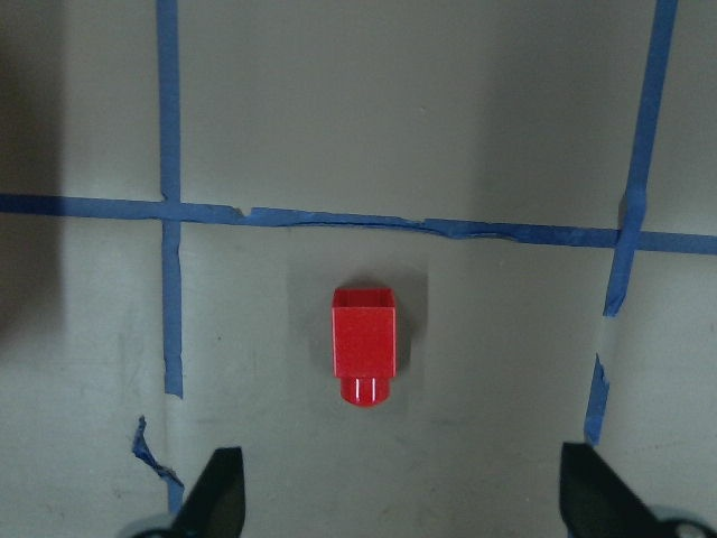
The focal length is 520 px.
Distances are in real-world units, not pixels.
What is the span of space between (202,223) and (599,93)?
0.209 m

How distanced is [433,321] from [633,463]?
5.80 inches

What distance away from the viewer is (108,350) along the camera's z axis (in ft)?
0.943

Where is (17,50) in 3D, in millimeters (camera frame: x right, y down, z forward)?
(-167, -106, 251)

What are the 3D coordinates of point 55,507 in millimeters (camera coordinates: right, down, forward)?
(-184, 143, 312)

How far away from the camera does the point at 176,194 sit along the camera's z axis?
267 mm

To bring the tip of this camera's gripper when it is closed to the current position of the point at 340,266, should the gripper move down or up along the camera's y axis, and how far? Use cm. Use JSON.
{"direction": "up", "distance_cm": 5.9}

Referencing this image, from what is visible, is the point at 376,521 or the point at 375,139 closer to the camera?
the point at 375,139

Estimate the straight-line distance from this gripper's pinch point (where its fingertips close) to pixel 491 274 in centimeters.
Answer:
14.0

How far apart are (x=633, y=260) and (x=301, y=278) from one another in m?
0.175

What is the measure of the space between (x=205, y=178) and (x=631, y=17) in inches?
8.69

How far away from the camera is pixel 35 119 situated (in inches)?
10.19

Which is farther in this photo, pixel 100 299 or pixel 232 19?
pixel 100 299

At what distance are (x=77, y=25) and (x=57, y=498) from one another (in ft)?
0.872

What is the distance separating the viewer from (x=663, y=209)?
267 mm

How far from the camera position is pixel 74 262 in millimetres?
276

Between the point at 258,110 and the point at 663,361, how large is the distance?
0.255m

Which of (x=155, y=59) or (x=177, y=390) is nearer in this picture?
(x=155, y=59)

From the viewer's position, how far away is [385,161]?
0.861ft

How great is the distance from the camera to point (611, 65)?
251mm

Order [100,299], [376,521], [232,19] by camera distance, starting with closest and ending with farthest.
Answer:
1. [232,19]
2. [100,299]
3. [376,521]

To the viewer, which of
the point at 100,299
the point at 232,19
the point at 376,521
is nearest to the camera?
the point at 232,19

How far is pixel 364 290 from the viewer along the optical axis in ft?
0.908

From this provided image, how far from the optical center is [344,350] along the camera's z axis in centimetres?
25.3

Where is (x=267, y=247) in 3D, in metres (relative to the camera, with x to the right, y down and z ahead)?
(-0.049, -0.011, 0.273)

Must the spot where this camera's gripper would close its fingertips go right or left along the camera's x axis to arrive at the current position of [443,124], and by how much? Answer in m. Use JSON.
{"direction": "right", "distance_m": 0.029}

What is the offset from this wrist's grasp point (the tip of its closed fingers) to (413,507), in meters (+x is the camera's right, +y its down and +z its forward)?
(0.020, 0.084, 0.149)
